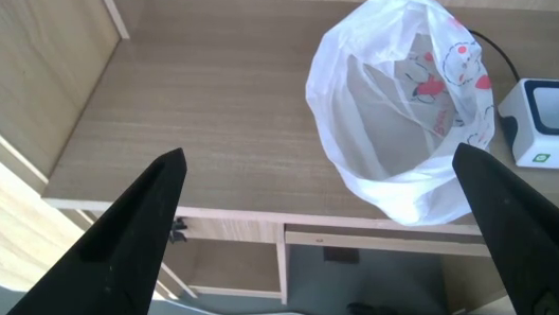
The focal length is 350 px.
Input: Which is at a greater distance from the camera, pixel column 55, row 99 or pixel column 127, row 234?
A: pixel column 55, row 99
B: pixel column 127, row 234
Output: A
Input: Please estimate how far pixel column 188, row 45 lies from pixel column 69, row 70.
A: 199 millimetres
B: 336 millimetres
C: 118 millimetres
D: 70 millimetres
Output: A
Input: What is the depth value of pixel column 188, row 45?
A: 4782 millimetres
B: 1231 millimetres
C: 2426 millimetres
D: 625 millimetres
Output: D
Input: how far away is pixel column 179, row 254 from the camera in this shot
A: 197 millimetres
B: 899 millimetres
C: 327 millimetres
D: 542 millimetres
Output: B
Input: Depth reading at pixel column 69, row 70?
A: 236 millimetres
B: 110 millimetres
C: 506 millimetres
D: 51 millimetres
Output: C
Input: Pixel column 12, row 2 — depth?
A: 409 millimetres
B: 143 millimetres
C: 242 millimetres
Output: A
